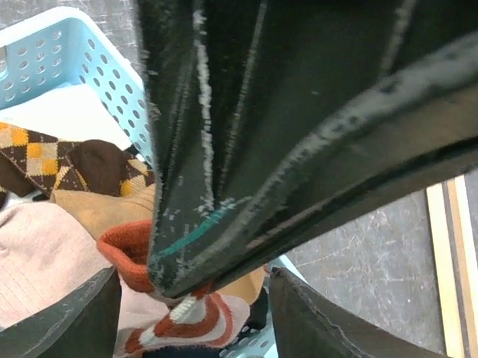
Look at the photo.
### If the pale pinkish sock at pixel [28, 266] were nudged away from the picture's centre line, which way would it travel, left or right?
left

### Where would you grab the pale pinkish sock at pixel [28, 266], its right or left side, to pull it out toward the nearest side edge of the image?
left

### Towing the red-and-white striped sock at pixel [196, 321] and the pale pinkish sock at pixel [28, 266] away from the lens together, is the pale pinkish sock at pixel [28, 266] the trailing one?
no

